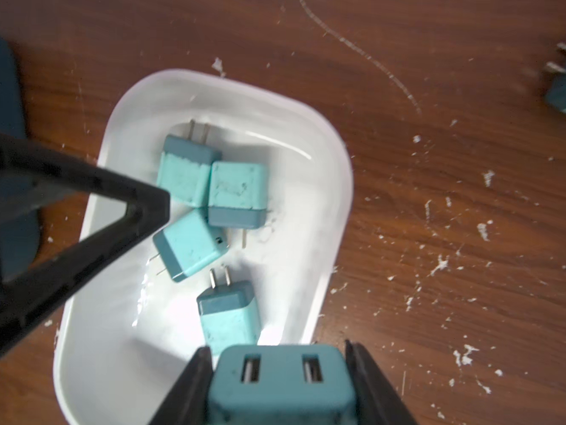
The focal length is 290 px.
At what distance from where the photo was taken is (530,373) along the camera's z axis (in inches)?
8.97

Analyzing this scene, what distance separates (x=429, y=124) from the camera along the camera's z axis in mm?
223

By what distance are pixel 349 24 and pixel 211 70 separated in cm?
11.7

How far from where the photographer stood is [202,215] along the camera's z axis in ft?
0.706

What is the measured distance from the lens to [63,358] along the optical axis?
191 millimetres

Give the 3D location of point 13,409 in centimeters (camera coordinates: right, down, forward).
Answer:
(-28.1, 19.0, 28.5)

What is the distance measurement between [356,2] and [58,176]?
235mm

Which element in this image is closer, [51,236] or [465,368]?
[465,368]

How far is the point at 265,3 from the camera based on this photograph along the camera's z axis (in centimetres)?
22.9

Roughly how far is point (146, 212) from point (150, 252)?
142 millimetres

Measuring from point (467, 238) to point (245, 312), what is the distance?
6.84 inches

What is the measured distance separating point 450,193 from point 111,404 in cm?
29.7

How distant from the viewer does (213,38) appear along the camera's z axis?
23.6 centimetres

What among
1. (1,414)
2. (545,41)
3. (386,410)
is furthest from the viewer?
(1,414)

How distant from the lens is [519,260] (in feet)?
0.733

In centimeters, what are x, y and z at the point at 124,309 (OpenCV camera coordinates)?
(-13.5, 7.6, 23.6)

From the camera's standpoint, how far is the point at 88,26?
0.809ft

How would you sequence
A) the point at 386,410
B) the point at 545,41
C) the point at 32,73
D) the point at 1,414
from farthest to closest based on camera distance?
the point at 1,414 → the point at 32,73 → the point at 545,41 → the point at 386,410

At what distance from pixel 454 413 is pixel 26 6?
50.3 cm

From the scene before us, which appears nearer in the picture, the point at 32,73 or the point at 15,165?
the point at 15,165

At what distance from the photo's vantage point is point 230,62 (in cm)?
23.5

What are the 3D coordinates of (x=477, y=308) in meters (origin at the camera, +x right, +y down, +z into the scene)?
(0.146, 0.067, 0.229)

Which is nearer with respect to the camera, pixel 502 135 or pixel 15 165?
pixel 15 165
